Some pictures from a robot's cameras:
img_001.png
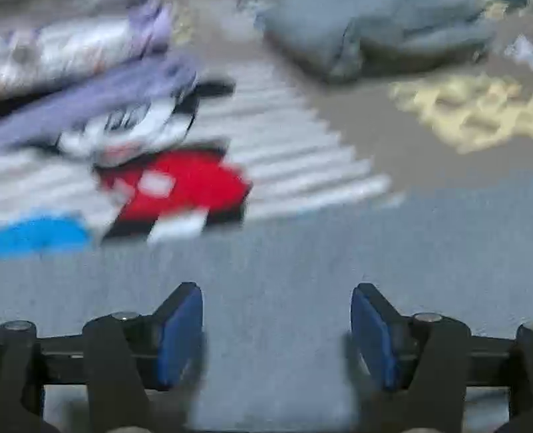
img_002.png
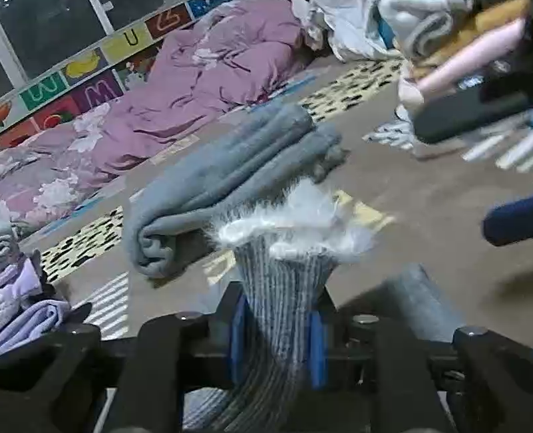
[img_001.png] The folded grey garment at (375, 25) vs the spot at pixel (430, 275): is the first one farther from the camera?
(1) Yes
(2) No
1

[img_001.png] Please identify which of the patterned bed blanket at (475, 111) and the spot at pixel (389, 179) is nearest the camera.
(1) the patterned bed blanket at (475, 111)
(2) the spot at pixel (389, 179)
2

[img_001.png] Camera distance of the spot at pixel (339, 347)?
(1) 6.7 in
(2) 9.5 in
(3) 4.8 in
1

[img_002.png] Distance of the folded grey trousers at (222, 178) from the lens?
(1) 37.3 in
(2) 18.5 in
2

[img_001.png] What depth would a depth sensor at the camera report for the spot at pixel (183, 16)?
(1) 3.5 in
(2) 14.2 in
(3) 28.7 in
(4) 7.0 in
3

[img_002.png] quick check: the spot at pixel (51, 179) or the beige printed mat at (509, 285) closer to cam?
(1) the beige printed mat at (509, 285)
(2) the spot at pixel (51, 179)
1

